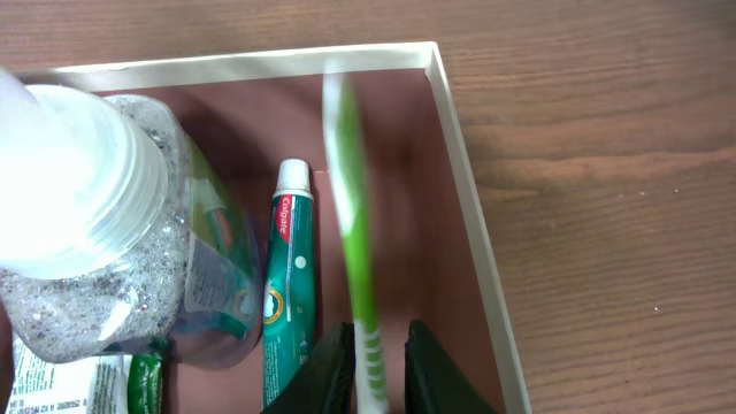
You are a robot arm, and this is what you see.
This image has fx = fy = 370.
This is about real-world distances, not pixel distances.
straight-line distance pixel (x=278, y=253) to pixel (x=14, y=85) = 12.4 centimetres.
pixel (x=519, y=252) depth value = 20.2 centimetres.
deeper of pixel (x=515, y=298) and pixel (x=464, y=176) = Pixel (x=515, y=298).
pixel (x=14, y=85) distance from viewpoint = 6.5 centimetres.
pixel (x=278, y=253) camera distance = 18.0 centimetres.
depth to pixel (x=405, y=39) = 26.0 centimetres.
